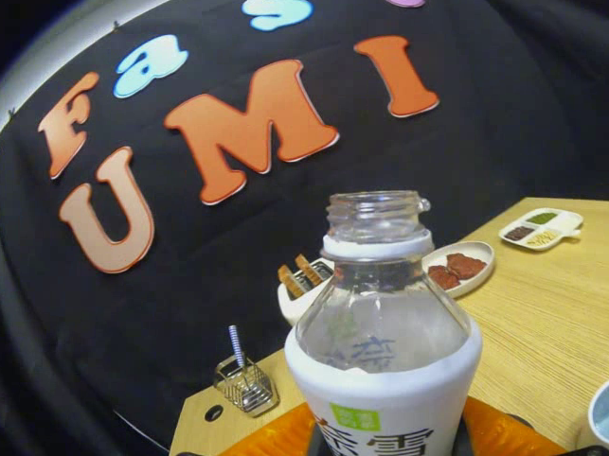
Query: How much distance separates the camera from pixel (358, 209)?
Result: 8.7 centimetres
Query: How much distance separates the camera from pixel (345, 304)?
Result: 8.6 centimetres
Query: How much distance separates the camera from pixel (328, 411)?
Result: 7.9 centimetres
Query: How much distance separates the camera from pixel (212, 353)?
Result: 66.4 centimetres
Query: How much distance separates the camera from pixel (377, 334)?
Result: 7.7 centimetres
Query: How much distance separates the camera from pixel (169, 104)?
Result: 63.4 centimetres
